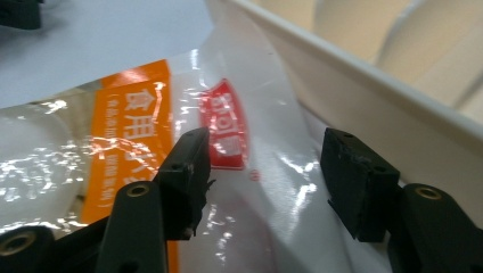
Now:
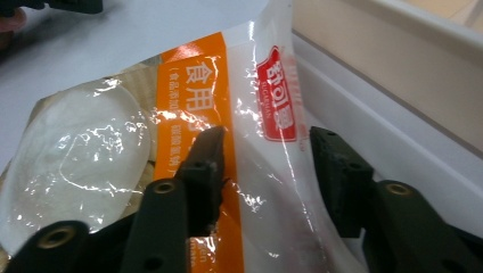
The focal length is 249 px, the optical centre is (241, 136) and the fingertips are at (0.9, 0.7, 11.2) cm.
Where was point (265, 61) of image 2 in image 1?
[211, 91]
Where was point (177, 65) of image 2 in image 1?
[117, 91]
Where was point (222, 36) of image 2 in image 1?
[167, 64]
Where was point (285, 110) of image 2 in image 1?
[230, 139]
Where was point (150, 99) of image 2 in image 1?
[85, 127]
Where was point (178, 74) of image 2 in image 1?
[117, 101]
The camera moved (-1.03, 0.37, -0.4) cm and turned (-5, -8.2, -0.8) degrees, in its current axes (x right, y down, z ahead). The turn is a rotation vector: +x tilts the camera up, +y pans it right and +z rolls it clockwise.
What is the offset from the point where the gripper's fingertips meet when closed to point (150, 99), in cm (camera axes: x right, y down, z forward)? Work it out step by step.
Match in image 1: (85, 127)
Lens distortion: small, but the shift is too small to rely on once the turn is undone
Depth by eye ~ 12.5 cm
Right of the camera = (x - centre x) * depth / focal length = (150 - 241) * 12.5 / 249 = -4.6 cm
Down from the camera = (y - centre y) * depth / focal length = (99 - 136) * 12.5 / 249 = -1.9 cm
From the fingertips = (right, down, depth) - fingertips = (-4.6, -1.9, 12.5) - (0.9, 0.7, 11.2) = (-5.5, -2.6, 1.3) cm
Would the fingertips close on that exact spot? no
